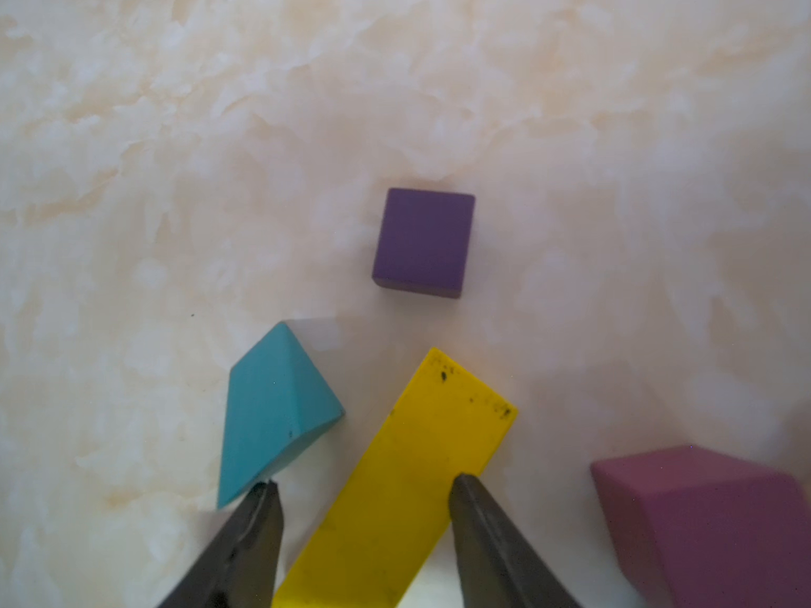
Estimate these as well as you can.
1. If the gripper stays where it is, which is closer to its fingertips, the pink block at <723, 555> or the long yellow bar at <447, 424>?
the long yellow bar
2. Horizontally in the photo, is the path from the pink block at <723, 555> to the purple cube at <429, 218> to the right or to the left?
left
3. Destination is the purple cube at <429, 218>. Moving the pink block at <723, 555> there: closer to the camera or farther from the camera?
farther
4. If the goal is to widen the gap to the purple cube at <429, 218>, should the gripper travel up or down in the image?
down
